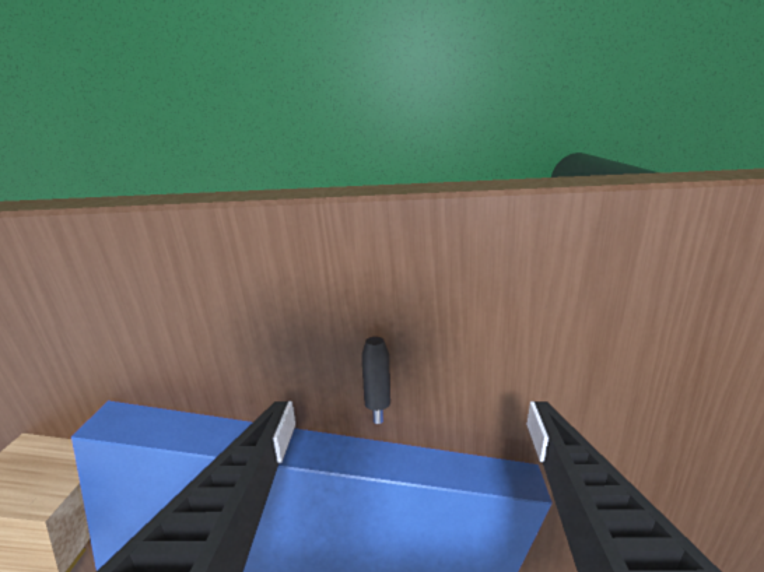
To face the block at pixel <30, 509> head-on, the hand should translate 0.159m to the left and 0.046m down.
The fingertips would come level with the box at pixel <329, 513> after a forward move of 0.013m.
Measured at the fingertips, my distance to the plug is 0.033m.
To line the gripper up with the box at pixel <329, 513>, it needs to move 0.040m to the left.
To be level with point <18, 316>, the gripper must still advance 0.040m.
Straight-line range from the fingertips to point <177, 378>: 0.116m.
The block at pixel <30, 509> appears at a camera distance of 0.181m.
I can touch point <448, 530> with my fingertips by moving 0.017m to the right, 0.084m down and 0.014m forward.
